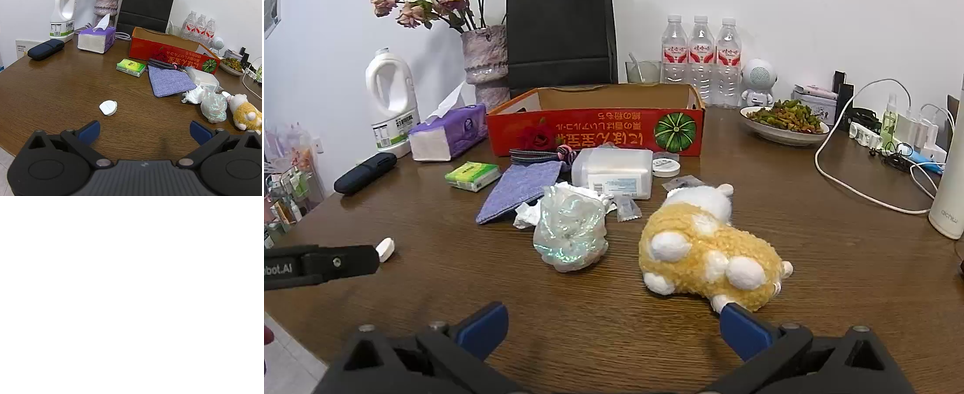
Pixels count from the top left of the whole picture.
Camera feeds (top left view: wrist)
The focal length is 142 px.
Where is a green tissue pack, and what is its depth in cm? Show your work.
Location: (131, 67)
Opposite edges: (117, 63), (143, 71)
Span in pixels = √((143 − 117)² + (71 − 63)²) = 27 px
True span ≈ 7.2 cm
Distance = focal length × true span ÷ span in pixels = 142 × 7.2 ÷ 27 = 37.9 cm
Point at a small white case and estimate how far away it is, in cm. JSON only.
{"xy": [108, 107], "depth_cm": 23.2}
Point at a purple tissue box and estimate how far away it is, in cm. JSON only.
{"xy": [98, 39], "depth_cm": 41.5}
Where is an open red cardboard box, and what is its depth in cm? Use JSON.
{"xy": [146, 47], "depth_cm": 43.9}
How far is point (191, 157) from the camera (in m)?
0.064
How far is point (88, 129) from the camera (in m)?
0.109
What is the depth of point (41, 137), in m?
0.071
